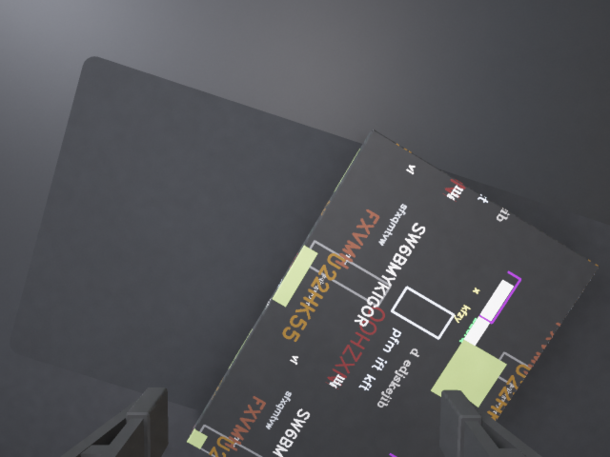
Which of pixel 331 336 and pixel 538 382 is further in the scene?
pixel 538 382

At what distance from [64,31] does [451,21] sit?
0.25 m

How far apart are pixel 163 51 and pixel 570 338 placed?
33.0 centimetres

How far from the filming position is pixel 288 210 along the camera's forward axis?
0.28 m

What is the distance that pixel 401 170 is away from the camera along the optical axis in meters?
0.25

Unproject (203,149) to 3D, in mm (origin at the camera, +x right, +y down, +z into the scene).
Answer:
(-66, -52, 273)

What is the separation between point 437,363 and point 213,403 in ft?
0.48

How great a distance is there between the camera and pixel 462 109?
0.27 meters

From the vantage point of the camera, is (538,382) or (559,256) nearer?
(559,256)

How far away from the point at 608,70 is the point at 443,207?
5.57 inches

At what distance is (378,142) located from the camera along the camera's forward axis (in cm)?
25.2

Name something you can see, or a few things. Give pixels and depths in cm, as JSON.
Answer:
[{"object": "box", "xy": [393, 318], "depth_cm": 26.2}]

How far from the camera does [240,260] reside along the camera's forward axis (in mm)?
280

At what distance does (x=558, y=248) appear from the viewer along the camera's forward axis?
0.26 metres

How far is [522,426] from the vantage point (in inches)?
11.40

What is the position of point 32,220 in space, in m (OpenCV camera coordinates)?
(-0.182, -0.005, 0.280)

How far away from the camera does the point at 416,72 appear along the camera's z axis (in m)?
0.27
